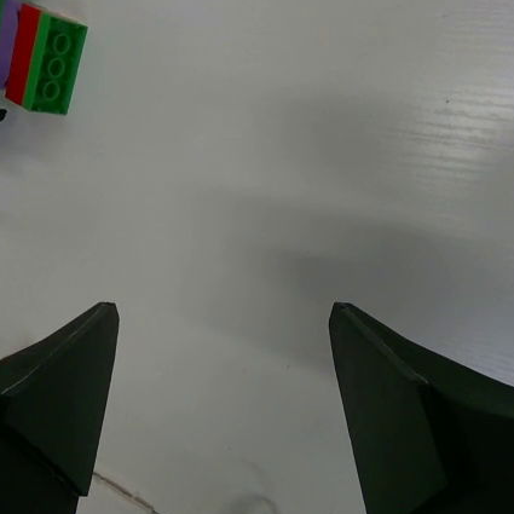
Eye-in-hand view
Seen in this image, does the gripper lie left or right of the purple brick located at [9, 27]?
right
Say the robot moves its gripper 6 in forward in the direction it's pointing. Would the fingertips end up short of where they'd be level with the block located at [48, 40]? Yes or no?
yes
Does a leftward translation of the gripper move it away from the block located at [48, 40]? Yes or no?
no
